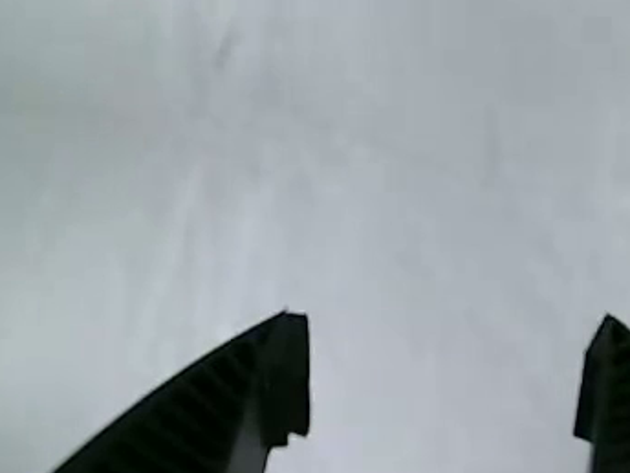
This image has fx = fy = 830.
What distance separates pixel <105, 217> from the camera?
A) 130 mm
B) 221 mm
B
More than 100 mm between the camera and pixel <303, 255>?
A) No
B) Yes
B
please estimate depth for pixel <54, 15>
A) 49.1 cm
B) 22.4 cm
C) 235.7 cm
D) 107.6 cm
B
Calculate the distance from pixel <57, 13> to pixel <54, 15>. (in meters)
0.001 m.
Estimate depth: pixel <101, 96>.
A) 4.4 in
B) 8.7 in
B
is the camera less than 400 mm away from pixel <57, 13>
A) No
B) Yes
B
